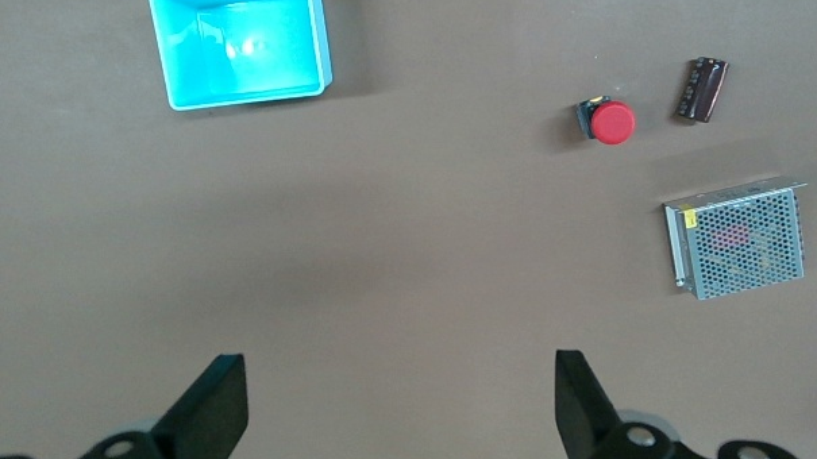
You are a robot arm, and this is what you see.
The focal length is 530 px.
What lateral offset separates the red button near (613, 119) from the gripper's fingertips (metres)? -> Just about 0.167 m to the right.
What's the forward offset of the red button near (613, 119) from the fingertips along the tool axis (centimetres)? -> The red button near (613, 119) is 30.8 cm ahead.
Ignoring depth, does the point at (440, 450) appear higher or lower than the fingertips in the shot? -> The point at (440, 450) is lower in the shot.
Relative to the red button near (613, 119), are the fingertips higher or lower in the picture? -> In the picture, the fingertips appear lower than the red button near (613, 119).
